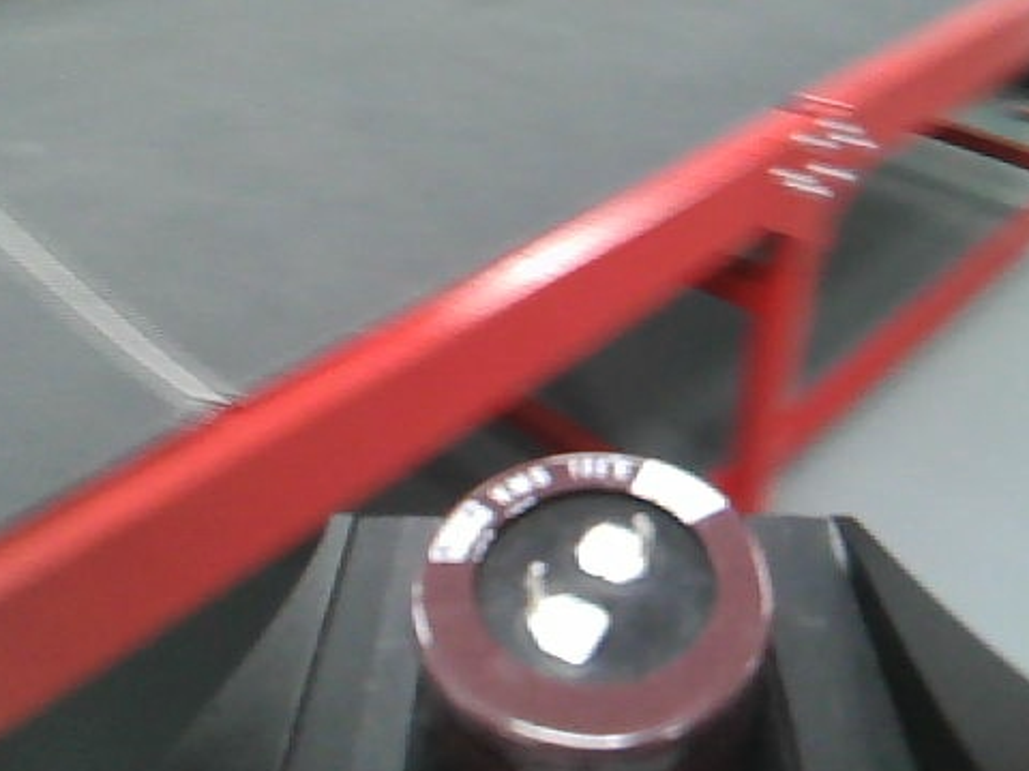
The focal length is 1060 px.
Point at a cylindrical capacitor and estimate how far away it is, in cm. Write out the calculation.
Location: (594, 596)
Edge pixels: (423, 653), (764, 653)
Size in the image = 764 − 423 = 341 px
True size ≈ 2.8 cm
Depth = focal length × true size ÷ size in the image = 1060 × 2.8 ÷ 341 = 8.7 cm
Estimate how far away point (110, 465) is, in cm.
53.1
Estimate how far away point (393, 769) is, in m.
0.082
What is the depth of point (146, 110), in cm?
86.9
